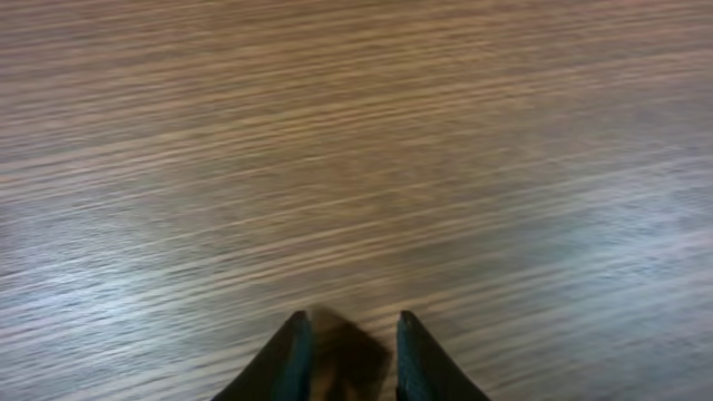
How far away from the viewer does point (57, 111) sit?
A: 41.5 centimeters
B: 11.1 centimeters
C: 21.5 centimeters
B: 11.1 centimeters
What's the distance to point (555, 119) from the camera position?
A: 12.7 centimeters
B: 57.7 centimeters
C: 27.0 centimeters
A: 12.7 centimeters
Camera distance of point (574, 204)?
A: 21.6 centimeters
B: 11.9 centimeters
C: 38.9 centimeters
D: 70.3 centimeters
B: 11.9 centimeters
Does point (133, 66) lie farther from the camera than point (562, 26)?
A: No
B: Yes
A: No
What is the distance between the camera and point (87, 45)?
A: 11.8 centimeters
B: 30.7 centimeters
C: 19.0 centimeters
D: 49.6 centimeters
A: 11.8 centimeters
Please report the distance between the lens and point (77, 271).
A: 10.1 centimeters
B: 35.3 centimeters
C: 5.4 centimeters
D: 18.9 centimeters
A: 10.1 centimeters
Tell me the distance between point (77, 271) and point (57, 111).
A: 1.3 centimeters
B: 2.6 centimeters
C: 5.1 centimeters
C: 5.1 centimeters
